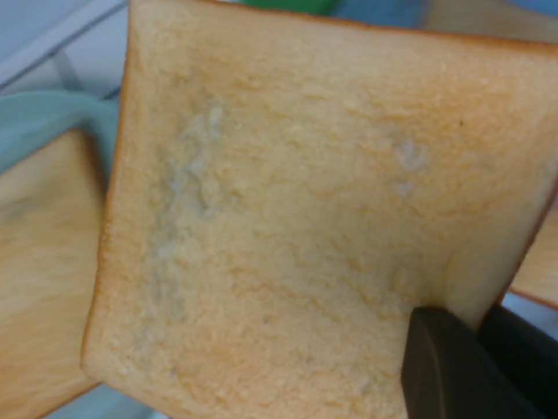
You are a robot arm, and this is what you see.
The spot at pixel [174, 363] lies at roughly 0.127 m from the camera.
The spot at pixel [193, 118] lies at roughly 0.125 m from the camera.
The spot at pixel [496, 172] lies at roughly 0.107 m from the camera.
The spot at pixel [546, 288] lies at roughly 0.221 m from the camera.
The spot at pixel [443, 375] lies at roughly 0.086 m from the camera.
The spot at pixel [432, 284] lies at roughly 0.110 m from the camera.
